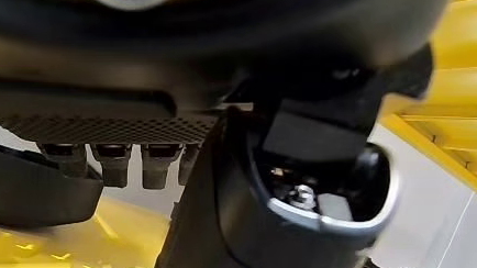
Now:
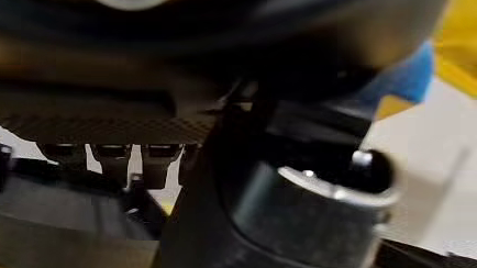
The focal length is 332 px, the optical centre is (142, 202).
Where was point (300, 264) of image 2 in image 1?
on the gripper
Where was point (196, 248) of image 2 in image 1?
on the gripper
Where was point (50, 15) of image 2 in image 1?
on the gripper
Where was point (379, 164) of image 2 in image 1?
on the gripper
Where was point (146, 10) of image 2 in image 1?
on the gripper
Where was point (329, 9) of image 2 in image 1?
on the gripper
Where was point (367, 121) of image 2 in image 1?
on the gripper
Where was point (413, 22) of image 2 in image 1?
on the gripper
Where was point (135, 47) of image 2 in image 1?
on the gripper
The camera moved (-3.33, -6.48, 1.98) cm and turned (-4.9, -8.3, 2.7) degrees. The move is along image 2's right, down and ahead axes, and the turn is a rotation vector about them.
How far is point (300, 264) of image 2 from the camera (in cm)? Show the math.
Same point in image 1: it moves with the camera, so can't triangulate
Depth by eye: about 6.4 cm
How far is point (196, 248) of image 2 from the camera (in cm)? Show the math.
Same point in image 1: it moves with the camera, so can't triangulate
Depth by eye: about 7.3 cm
